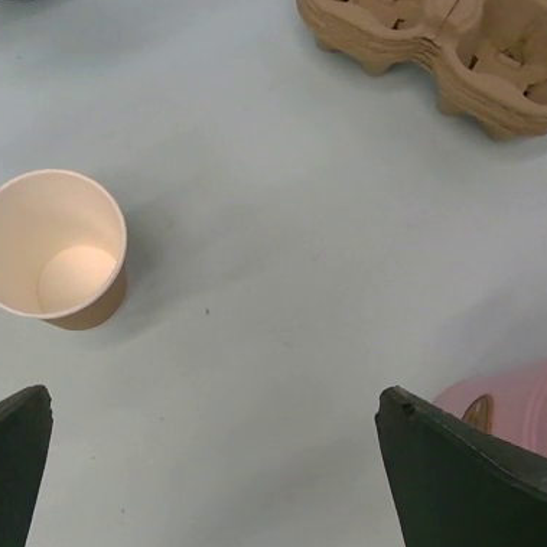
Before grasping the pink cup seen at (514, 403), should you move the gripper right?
Yes.
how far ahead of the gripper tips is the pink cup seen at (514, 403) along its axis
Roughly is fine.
2 in.
